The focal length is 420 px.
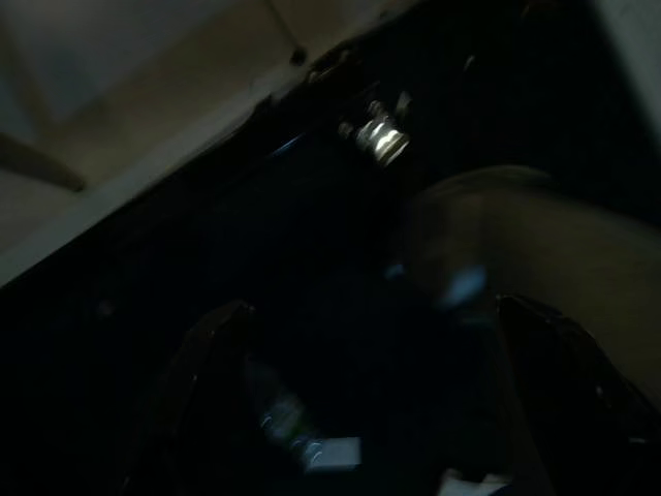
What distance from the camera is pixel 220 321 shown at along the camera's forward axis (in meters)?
0.091

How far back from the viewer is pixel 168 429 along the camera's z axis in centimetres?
6.7

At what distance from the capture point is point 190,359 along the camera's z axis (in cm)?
8.0

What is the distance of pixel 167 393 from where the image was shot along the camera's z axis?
0.073 metres

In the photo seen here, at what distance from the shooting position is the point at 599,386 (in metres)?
0.072

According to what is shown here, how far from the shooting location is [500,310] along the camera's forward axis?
116mm
